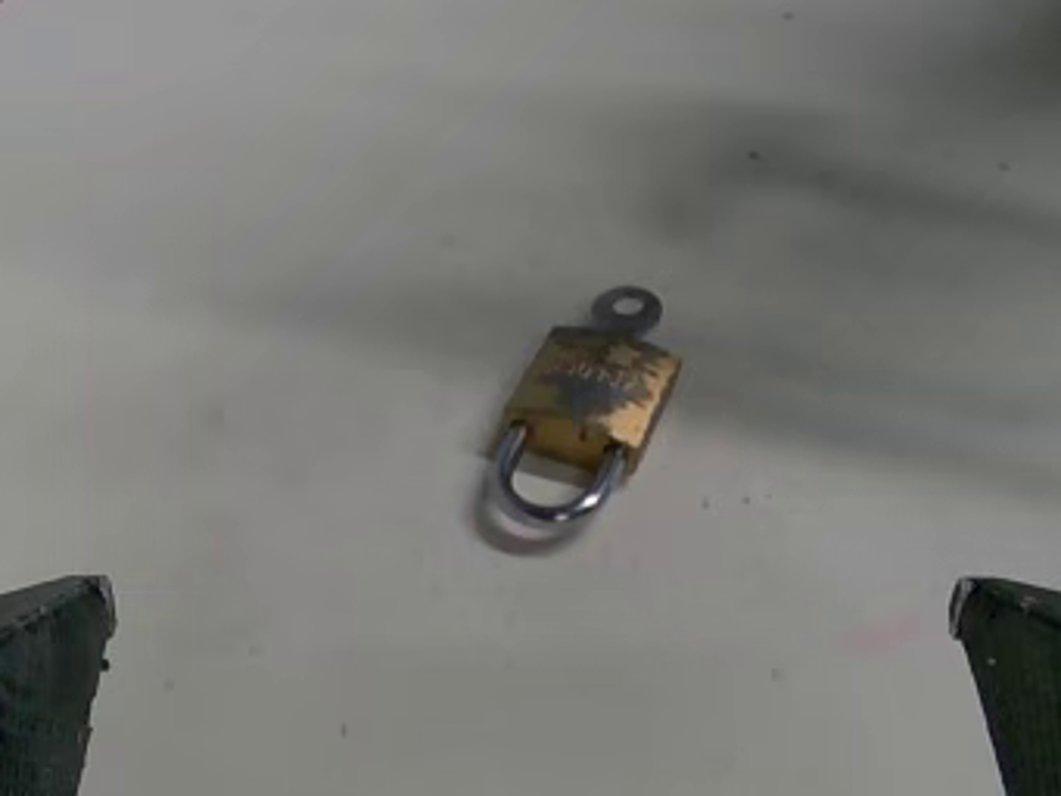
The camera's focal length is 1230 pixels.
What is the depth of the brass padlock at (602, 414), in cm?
21.1
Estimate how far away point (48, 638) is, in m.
0.089
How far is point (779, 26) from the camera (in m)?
0.279
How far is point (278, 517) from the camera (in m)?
0.197
